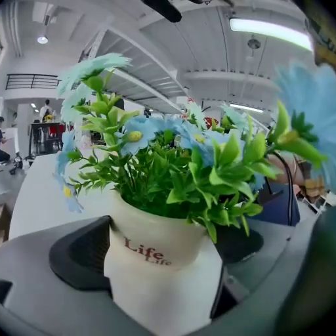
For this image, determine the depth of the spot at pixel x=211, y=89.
284 cm.

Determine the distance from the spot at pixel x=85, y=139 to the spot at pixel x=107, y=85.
74 cm.

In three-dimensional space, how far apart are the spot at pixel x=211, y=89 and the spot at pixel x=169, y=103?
273 cm.

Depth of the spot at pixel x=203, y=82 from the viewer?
251 cm.

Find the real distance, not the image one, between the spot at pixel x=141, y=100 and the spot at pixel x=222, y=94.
334 cm.

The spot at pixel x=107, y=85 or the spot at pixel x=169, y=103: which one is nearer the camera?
The spot at pixel x=107, y=85.

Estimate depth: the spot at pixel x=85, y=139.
72 cm.

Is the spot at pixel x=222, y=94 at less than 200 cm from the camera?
Nope.

